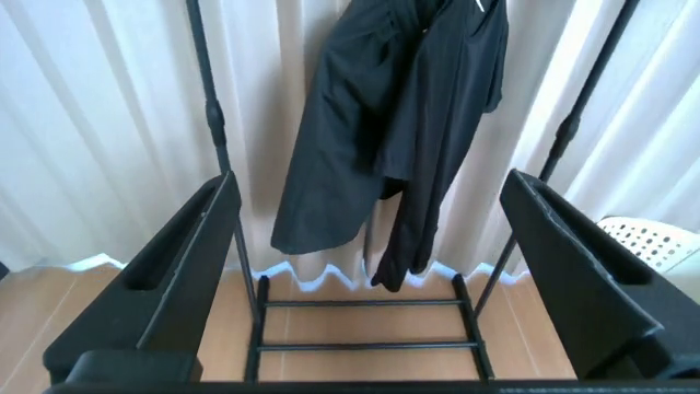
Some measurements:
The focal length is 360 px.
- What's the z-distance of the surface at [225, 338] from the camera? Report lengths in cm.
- 118.6 centimetres
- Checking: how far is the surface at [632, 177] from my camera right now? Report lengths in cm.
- 100.3 centimetres
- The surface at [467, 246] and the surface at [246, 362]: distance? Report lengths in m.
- 0.821 metres
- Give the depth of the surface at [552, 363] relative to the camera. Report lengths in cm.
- 116.2 centimetres
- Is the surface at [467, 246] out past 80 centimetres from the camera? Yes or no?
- Yes
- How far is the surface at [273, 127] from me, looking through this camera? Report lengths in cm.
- 93.5 centimetres
